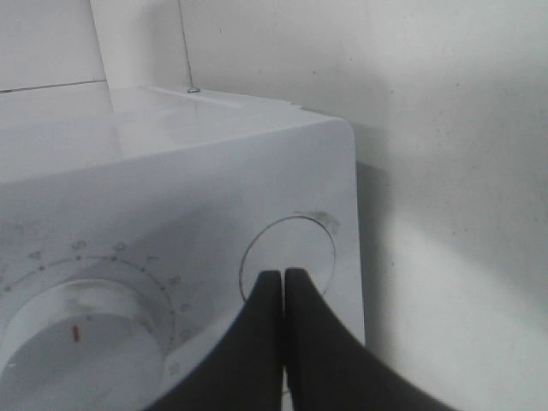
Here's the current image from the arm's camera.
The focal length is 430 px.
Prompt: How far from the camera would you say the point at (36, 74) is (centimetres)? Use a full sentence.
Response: From the lens, the point at (36, 74) is about 74.5 centimetres away.

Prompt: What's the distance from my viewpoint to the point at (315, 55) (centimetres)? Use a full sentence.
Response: From the viewpoint of this photo, the point at (315, 55) is 18.0 centimetres away.

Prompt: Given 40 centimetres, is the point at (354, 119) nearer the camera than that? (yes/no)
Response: Yes.

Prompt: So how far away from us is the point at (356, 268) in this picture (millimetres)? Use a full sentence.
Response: Looking through the camera, the point at (356, 268) is about 148 millimetres away.

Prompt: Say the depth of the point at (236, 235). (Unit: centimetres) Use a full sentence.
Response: The camera sees the point at (236, 235) at a depth of 12.5 centimetres.

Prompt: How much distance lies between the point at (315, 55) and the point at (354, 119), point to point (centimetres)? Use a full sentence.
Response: The segment joining the point at (315, 55) and the point at (354, 119) has a length of 3.7 centimetres.

